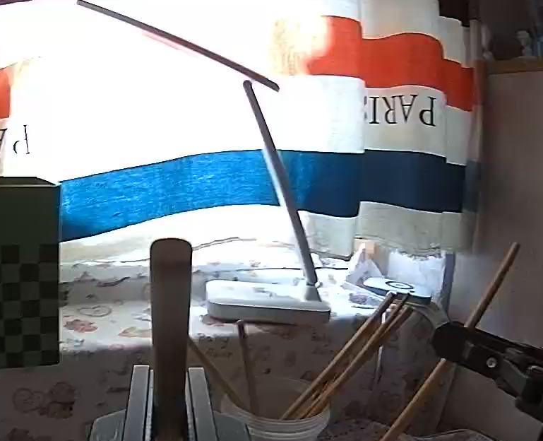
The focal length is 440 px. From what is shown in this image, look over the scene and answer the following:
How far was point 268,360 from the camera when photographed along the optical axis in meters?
0.423

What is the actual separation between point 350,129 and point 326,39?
3.71 inches

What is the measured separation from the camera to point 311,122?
436 millimetres

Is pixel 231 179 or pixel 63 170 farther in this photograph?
pixel 231 179

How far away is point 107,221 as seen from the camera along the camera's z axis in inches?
16.81

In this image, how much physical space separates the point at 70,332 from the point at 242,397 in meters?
0.175

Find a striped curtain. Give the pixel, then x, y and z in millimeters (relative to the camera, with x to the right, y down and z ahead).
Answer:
[22,7], at (-208, -202, 311)

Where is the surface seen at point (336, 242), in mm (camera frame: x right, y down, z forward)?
(69, 22, 455)

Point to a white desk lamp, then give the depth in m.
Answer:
(267,302), 0.437 m

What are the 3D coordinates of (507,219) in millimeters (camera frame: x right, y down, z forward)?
(324, -10, 528)

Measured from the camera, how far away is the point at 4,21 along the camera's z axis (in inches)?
11.75

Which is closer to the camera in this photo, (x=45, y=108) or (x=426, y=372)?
(x=45, y=108)

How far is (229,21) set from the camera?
439mm

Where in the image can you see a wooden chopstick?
[170,311]

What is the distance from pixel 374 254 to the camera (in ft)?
2.229

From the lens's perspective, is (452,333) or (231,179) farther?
(231,179)

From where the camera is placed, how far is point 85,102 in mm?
410

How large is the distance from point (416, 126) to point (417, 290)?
0.228 m

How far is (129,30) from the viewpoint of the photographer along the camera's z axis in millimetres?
409

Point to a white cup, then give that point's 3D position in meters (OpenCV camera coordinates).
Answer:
(277, 431), at (0.012, 0.166, 0.319)
